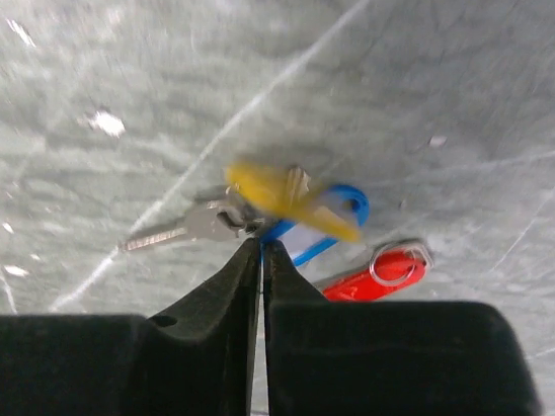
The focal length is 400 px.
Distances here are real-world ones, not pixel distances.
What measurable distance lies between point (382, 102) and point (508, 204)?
0.222 ft

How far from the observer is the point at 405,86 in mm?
107

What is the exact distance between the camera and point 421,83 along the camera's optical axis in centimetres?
10.7

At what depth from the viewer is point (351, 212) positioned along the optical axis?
0.458 ft

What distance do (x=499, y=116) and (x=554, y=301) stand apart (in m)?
0.123

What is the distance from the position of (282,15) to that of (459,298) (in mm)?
152

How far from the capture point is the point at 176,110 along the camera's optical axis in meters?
0.112

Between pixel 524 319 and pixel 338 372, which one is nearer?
pixel 338 372

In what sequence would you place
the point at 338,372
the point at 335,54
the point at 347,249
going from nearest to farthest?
the point at 338,372
the point at 335,54
the point at 347,249

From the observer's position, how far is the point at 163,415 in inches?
1.44

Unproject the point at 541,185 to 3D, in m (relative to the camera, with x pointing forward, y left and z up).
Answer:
(0.135, -0.090, 0.008)

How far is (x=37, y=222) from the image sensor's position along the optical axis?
14.5cm

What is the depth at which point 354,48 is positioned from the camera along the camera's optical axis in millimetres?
99

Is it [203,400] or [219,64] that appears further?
[219,64]

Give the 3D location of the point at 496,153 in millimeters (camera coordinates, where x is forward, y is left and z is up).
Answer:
(124, -69, 17)

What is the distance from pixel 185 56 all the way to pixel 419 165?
0.258 feet

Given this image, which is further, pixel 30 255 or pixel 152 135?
pixel 30 255

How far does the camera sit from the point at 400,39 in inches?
3.86

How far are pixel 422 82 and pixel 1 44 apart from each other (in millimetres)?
109

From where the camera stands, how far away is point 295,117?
0.114 m

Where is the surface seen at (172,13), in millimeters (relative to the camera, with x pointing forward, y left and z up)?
(93, 25, 46)

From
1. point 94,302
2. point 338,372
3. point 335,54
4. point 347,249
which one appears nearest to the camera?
point 338,372

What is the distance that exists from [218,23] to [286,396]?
0.292ft
